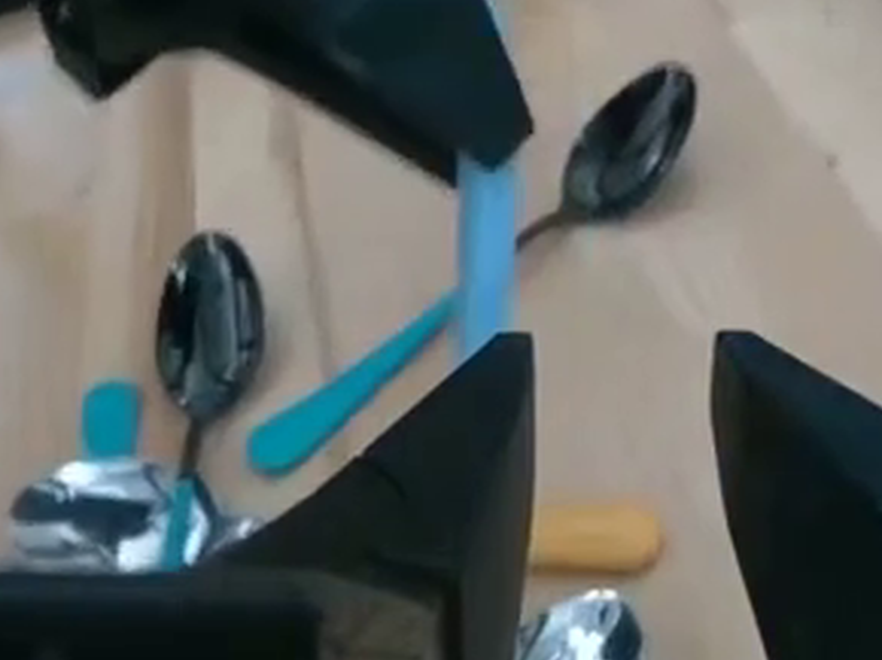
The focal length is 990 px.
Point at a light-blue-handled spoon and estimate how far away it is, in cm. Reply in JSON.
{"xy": [631, 138], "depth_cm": 35.1}
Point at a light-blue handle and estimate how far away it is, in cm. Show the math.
Pixel: (299, 427)
Endpoints: (254, 462), (439, 333)
Size in the image = √((439 - 254)² + (462 - 333)²) = 226 px
Actual size ≈ 7.1 cm
Depth = focal length · actual size / size in the image = 990 · 7.1 / 226 = 31.1 cm
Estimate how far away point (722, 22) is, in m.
0.414
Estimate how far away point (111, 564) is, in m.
0.283
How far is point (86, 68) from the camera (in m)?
0.212
